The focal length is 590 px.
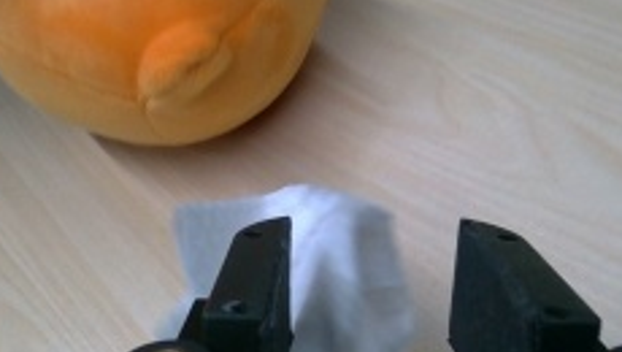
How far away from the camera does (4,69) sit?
21.4cm

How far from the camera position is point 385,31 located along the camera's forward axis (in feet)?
0.861

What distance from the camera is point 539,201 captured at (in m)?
0.185

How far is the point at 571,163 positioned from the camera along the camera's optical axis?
19.1cm

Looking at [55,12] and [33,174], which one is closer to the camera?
[55,12]

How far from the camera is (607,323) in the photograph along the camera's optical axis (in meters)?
0.154

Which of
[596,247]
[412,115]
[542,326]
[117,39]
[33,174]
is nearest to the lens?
[542,326]

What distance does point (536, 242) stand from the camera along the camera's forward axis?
0.576 ft

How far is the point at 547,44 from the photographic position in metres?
0.230

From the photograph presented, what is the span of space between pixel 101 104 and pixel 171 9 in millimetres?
44

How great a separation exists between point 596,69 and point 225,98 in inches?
5.26

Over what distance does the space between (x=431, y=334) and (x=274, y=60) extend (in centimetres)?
10.7

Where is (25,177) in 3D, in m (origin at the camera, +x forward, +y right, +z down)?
(0.265, -0.128, 0.001)

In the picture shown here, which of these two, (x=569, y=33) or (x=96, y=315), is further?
(x=569, y=33)

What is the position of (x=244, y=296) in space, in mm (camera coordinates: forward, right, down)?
(73, -8, 15)

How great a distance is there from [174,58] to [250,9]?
0.030m

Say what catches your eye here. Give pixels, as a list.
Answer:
- crumpled white wipe (352, 304)

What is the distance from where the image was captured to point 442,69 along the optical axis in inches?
9.33
